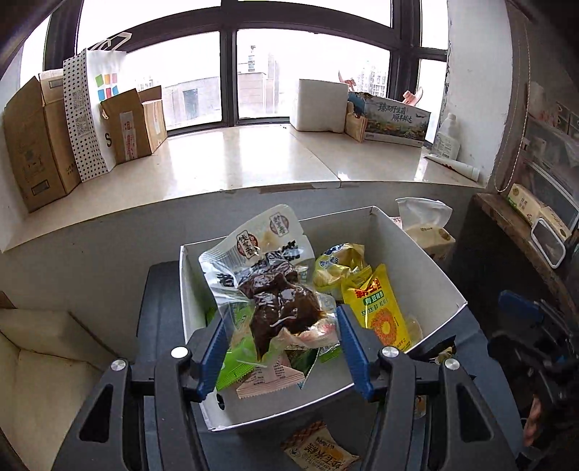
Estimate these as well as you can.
Find the distance between the point at (419,295) and the camera.
approximately 10.4 inches
Find the distance between the point at (432,334) and the camera.
approximately 6.7 inches
Find the distance between the point at (230,223) and the camera.
approximately 14.5 inches
Find the distance between the point at (338,367) and the camera.
approximately 10.1 inches
Find the distance between the point at (272,146) and the camera.
approximately 19.9 inches
Find the distance between the point at (410,106) and the camera.
approximately 21.5 inches
What depth would a depth sensor at the camera report for the point at (269,225)?
approximately 5.5 inches
How far is the point at (272,146) from the point at (338,367)?
approximately 19.2 inches
